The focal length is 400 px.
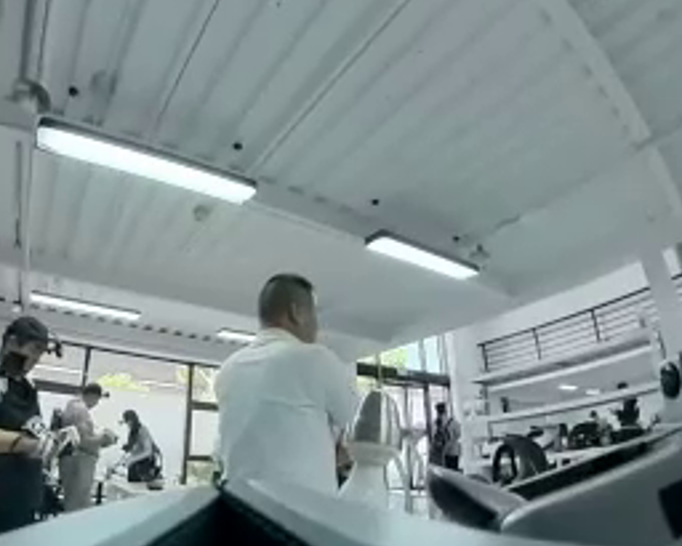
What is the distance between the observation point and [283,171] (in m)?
2.695

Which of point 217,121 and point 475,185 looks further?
point 475,185

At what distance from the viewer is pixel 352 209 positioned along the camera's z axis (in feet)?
10.571

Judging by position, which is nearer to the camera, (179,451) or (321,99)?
(321,99)

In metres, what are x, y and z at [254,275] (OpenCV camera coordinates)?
(-0.886, 0.026, 4.119)

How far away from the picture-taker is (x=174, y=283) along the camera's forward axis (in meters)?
4.065

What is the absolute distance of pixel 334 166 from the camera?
2719mm

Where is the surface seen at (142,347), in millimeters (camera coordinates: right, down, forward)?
(-2379, 927, 4433)

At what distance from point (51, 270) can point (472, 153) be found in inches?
147.38

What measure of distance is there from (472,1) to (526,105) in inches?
32.93

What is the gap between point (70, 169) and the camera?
230.0 centimetres

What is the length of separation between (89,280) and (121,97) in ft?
7.440

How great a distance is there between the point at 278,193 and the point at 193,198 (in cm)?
65.1

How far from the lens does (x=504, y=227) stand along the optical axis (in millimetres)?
3672

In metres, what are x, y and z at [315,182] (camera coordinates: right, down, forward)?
(-0.165, -0.645, 2.860)

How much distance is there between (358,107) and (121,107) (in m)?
1.361

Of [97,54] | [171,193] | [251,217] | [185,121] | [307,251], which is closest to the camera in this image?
[97,54]

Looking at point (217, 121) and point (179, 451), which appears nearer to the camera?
point (217, 121)

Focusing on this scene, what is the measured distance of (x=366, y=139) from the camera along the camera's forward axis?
2.529 meters

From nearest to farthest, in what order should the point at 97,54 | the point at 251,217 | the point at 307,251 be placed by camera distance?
the point at 97,54 → the point at 251,217 → the point at 307,251

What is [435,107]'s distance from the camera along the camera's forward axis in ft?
7.720

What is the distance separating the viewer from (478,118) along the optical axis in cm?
245.5

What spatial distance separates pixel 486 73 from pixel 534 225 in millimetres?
1915
